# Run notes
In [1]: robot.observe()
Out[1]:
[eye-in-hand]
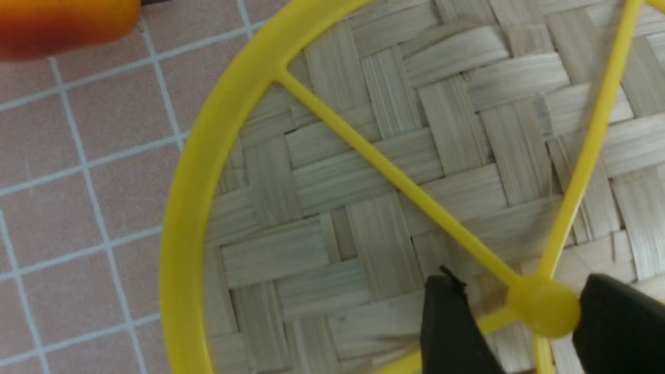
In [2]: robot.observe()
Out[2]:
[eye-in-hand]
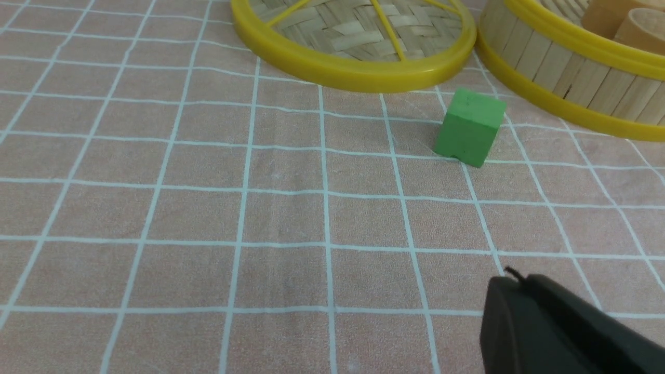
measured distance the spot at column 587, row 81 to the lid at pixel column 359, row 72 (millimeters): 169
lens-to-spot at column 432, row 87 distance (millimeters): 381
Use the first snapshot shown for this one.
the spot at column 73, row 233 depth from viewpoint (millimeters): 223
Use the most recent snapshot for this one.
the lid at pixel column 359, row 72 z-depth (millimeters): 354
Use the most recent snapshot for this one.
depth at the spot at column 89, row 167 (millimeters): 274
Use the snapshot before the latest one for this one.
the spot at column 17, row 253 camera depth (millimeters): 225
